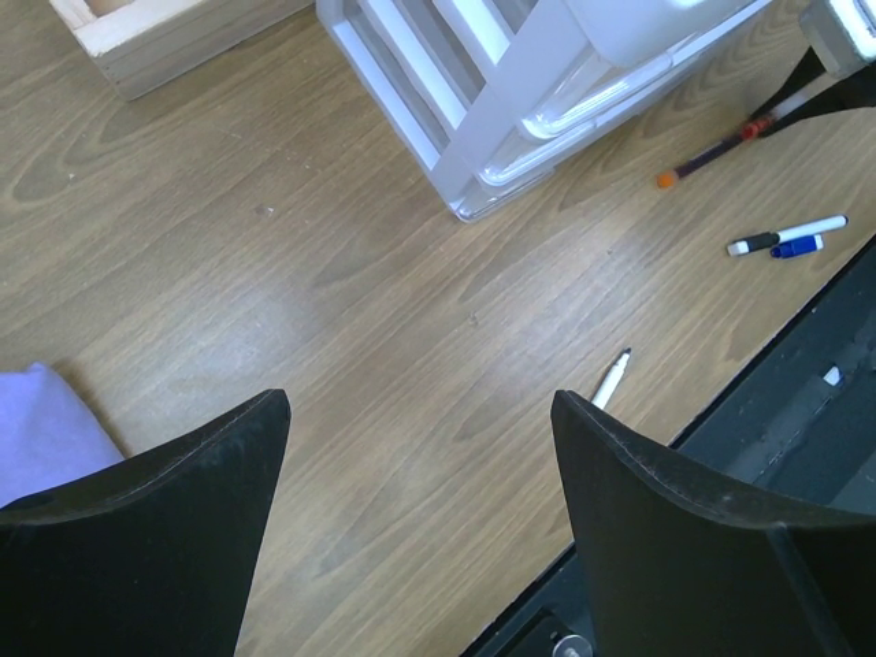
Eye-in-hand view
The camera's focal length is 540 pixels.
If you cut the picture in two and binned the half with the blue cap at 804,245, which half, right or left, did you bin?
Right.
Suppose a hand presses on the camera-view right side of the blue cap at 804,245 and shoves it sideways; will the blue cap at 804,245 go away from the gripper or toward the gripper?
Toward the gripper.
